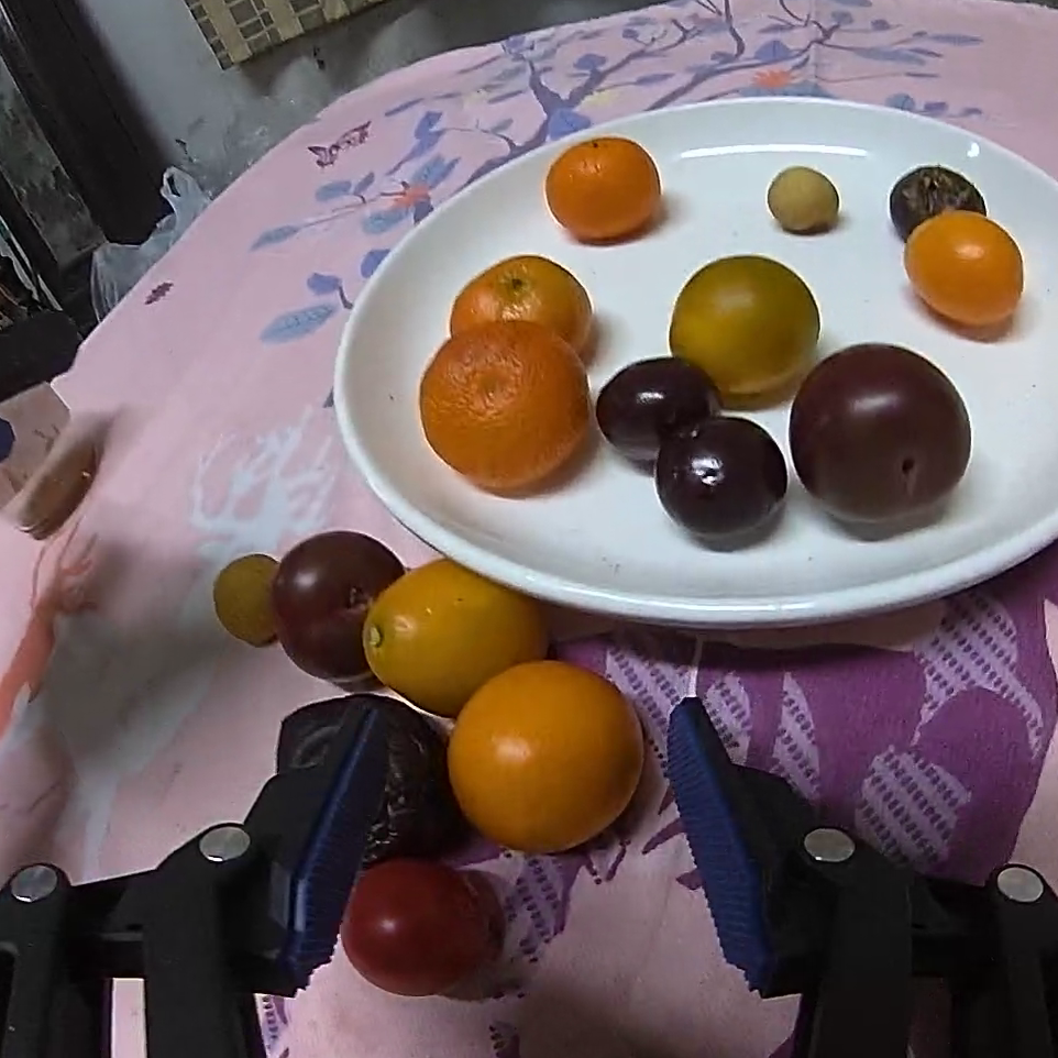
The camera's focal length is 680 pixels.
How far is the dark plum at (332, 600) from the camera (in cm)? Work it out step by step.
True span ≈ 3.8 cm
Edges: (315, 676), (348, 530)
Span in pixels = √((348 − 315)² + (676 − 530)²) = 150 px
Depth = focal length × true span / span in pixels = 680 × 3.8 / 150 = 17.2 cm
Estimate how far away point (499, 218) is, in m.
0.260
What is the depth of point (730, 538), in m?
0.154
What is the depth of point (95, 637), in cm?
23.1
